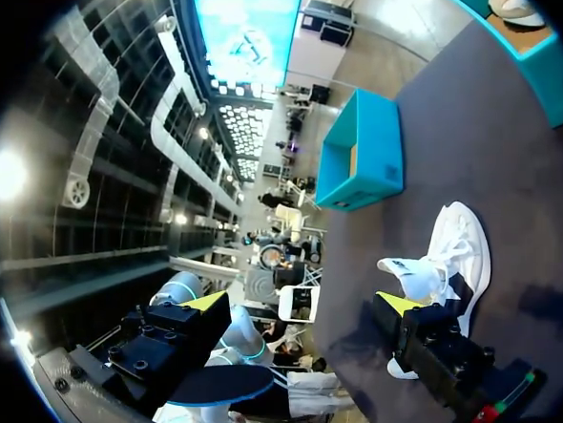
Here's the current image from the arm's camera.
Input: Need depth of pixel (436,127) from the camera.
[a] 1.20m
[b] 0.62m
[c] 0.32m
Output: c
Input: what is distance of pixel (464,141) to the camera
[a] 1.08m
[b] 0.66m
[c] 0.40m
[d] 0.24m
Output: d
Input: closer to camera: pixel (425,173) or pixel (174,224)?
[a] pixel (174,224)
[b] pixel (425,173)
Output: b
